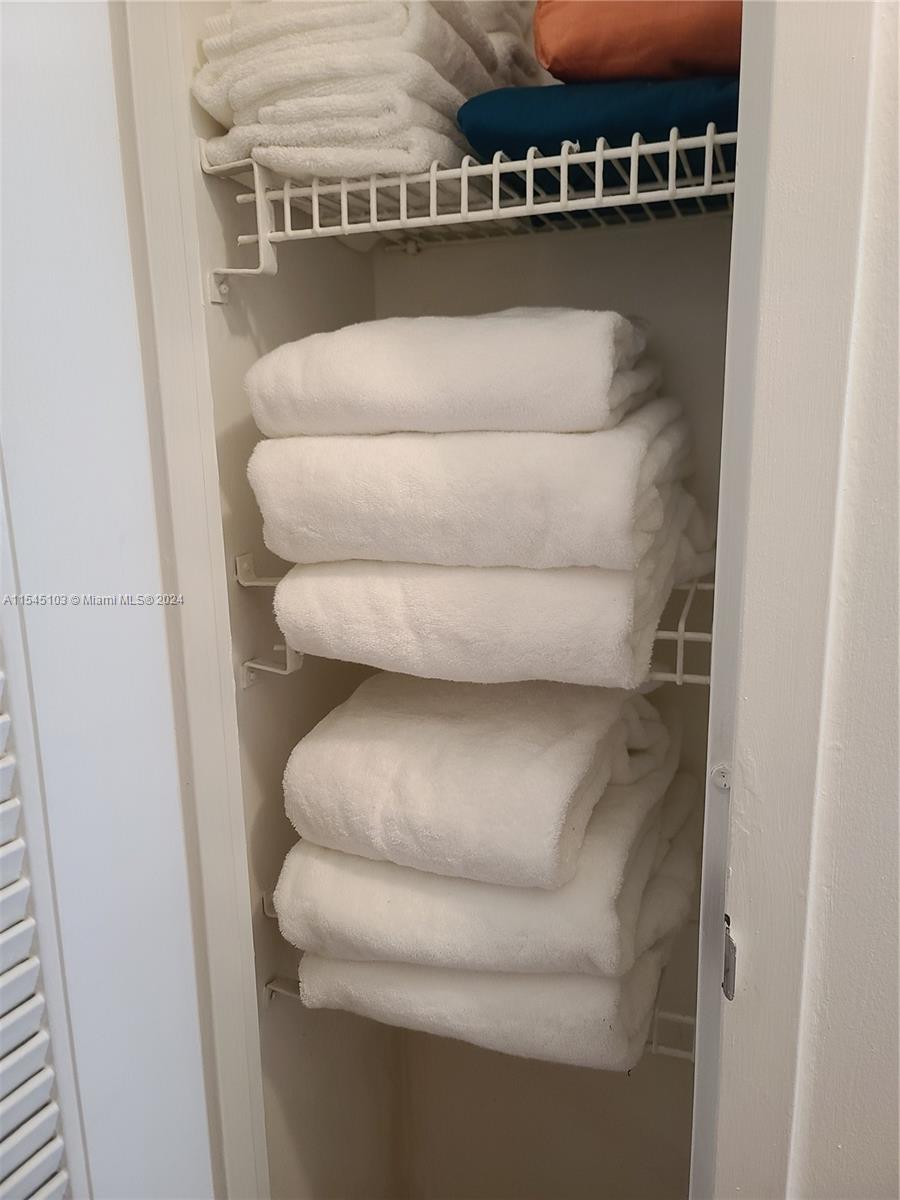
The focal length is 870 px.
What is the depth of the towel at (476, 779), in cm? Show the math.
Opposite edges: (299, 741), (634, 780)
Actual size ≈ 32.8 cm
Size in pixels = √((634 - 299)² + (780 - 741)²) = 337 px
Depth = focal length × actual size / size in pixels = 870 × 32.8 / 337 = 84.7 cm
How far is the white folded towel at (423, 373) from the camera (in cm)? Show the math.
Opposite edges: (245, 381), (652, 373)
Actual size ≈ 36.0 cm
Size in pixels = √((652 - 245)² + (381 - 373)²) = 407 px
Depth = focal length × actual size / size in pixels = 870 × 36.0 / 407 = 77.0 cm
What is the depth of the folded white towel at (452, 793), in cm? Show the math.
Opposite edges: (308, 733), (650, 770)
Actual size ≈ 33.5 cm
Size in pixels = √((650 - 308)² + (770 - 733)²) = 344 px
Depth = focal length × actual size / size in pixels = 870 × 33.5 / 344 = 84.7 cm
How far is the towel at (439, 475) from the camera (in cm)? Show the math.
Opposite edges: (261, 520), (680, 477)
Actual size ≈ 38.4 cm
Size in pixels = √((680 - 261)² + (520 - 477)²) = 421 px
Depth = focal length × actual size / size in pixels = 870 × 38.4 / 421 = 79.4 cm
